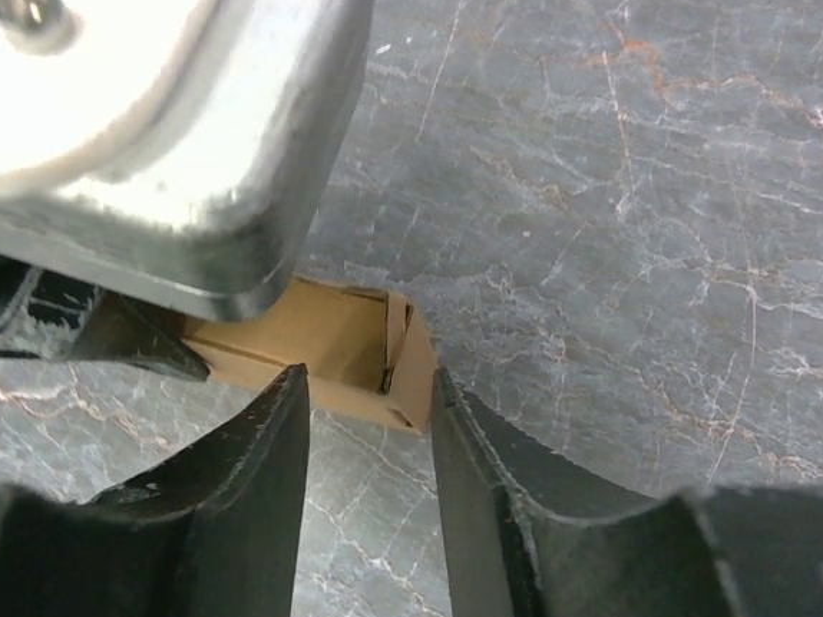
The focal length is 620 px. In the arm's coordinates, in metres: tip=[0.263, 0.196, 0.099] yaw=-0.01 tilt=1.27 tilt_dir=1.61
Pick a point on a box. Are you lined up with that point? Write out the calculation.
Box: pixel (350, 330)
Going straight down, the gripper lands at: (368, 377)
Offset right in the picture ≈ -0.005 m
Offset up in the picture ≈ 0.015 m
Picture right, in the arm's axes = (cos(yaw), sin(yaw)) = (cos(-0.01), sin(-0.01)) = (1.000, -0.010)
Picture up, in the arm's axes = (-sin(yaw), cos(yaw)) = (0.010, 1.000)
Move = offset right × picture right + offset up × picture up = -0.005 × (1.000, -0.010) + 0.015 × (0.010, 1.000) = (-0.005, 0.015) m
Goal = tip + move = (0.263, 0.196) + (-0.005, 0.015) = (0.258, 0.211) m
Distance to move = √((-0.005)² + 0.015²) = 0.016 m
Lined up (within 0.02 m)? 0.016 < 0.02, so yes
